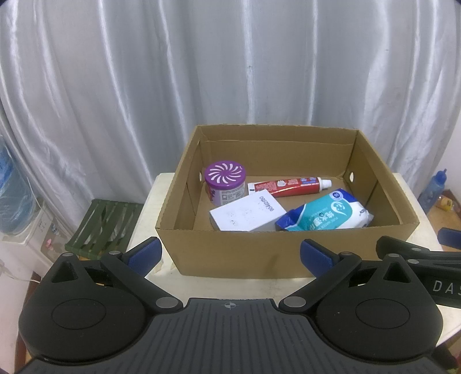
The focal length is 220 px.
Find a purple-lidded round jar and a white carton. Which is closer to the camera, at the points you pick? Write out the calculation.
Purple-lidded round jar: at (225, 178), depth ≈ 31.9 cm
White carton: at (248, 214), depth ≈ 28.6 cm
Compare the depths: 28.6 < 31.9
Closer to the camera: white carton
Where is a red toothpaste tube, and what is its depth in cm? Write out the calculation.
Location: (288, 186)
Opposite edges: (289, 179), (291, 196)
Apparent size = √((291 - 289)² + (196 - 179)²) = 17 px
True size ≈ 2.8 cm
Distance from the camera = focal length × true size / apparent size = 220 × 2.8 / 17 = 36.2 cm
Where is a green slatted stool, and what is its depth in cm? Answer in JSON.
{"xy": [104, 227], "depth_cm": 63.8}
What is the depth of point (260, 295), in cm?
24.2
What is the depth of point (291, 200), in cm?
34.6
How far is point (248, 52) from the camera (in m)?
0.36
